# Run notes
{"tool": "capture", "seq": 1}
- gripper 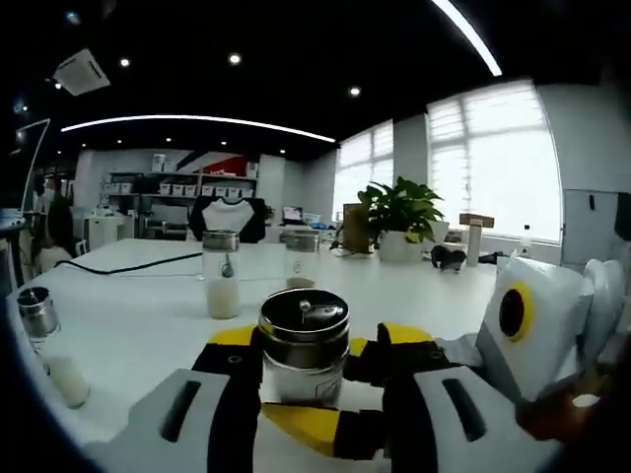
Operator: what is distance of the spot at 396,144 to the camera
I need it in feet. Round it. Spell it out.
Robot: nine feet
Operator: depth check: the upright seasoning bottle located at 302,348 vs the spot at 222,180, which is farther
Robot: the spot at 222,180
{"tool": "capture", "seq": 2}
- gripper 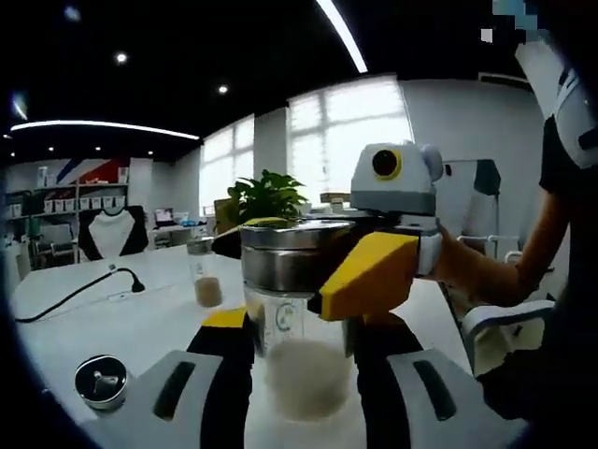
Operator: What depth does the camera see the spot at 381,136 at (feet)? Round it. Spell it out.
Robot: seven feet
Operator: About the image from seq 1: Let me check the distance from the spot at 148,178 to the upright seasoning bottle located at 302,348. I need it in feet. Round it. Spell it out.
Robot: thirteen feet
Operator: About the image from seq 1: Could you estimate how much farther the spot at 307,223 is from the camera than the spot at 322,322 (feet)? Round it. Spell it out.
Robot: eleven feet
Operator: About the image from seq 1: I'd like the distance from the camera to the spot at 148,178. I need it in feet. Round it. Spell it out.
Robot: eight feet
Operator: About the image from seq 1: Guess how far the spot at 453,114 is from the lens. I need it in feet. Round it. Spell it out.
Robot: six feet
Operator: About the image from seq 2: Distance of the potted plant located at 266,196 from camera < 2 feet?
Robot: no
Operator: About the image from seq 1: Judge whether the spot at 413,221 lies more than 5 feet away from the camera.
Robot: no
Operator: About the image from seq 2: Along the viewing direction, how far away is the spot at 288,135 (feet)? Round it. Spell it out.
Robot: nine feet
